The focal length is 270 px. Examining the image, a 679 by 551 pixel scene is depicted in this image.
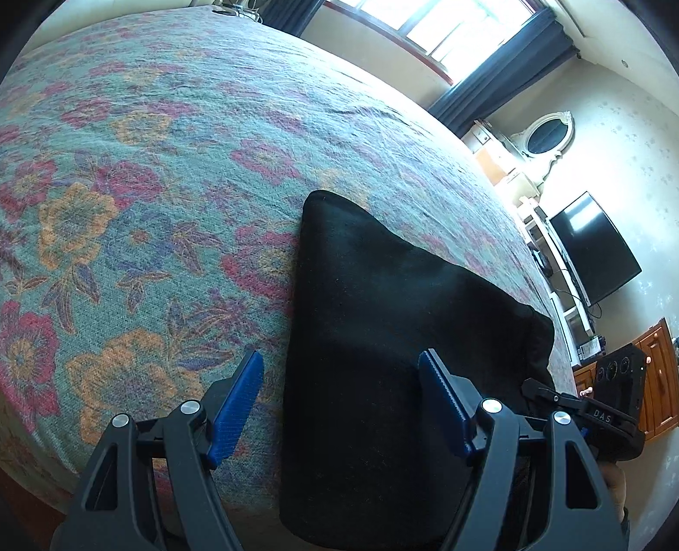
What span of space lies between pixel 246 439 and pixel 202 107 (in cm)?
33.8

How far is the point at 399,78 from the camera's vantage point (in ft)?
7.434

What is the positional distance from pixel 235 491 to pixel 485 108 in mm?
3434

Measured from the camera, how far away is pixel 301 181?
251mm

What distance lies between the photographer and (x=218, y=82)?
0.290m

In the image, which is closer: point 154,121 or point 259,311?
point 259,311

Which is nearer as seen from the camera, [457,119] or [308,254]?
[308,254]

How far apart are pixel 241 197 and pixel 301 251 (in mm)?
71

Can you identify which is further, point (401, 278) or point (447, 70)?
point (447, 70)

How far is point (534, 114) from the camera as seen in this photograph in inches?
79.42

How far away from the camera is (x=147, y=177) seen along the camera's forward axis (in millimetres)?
157

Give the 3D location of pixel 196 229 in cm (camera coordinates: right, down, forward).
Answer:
(-9.8, -3.2, 16.1)

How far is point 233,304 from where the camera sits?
0.151 meters

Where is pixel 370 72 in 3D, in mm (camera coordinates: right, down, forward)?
(334, -2199, 2227)

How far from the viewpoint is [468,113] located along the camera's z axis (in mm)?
2332

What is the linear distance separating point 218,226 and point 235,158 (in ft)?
0.300

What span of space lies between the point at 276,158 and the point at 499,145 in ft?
8.813

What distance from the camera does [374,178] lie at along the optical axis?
35.1cm

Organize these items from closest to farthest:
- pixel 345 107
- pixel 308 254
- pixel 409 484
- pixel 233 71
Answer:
pixel 409 484, pixel 308 254, pixel 233 71, pixel 345 107

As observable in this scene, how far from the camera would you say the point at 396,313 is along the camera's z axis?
0.544ft

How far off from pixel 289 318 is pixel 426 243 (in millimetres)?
227

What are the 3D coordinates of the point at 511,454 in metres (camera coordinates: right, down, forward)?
(0.045, 0.046, 0.046)

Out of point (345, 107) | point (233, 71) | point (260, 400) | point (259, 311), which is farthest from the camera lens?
point (345, 107)
